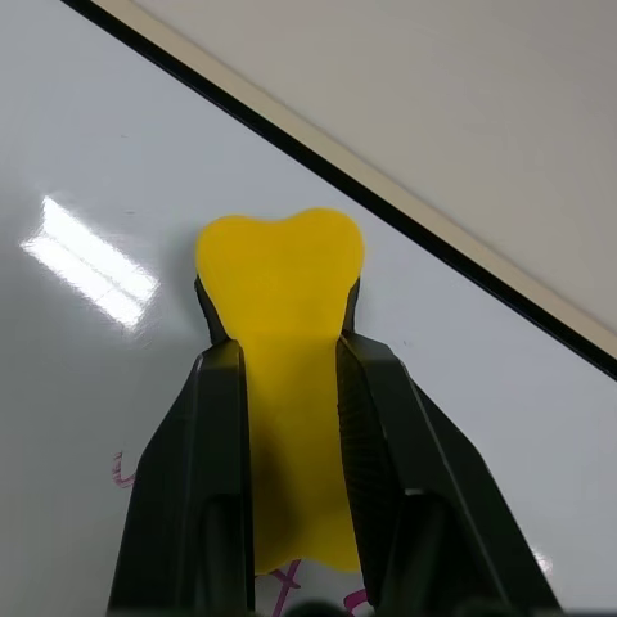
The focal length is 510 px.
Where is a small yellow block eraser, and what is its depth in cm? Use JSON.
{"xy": [282, 291], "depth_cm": 10.1}
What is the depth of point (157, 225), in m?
0.119
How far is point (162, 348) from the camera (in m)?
0.116
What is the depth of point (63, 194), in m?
0.118
